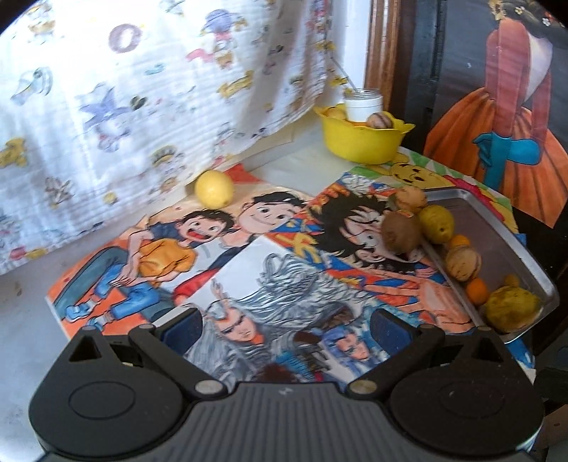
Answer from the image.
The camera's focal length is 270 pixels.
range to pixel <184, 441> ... 0.04 m
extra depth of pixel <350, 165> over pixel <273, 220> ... 0.16 m
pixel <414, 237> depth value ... 0.30 m
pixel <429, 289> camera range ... 0.28 m
